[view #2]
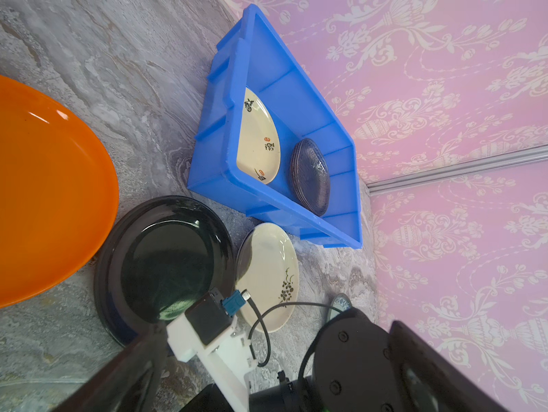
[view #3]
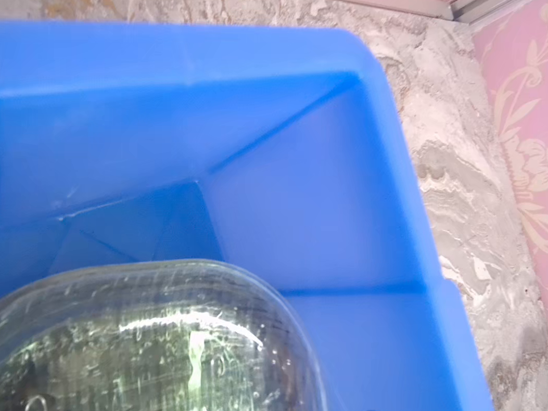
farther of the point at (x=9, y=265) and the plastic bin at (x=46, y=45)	point at (x=9, y=265)
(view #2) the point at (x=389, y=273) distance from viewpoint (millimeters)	853
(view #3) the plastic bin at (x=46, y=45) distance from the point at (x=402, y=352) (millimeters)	126
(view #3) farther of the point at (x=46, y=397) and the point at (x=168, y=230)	point at (x=168, y=230)
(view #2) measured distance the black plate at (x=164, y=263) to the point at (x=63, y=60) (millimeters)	200
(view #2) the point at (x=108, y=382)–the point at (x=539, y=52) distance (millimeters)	786
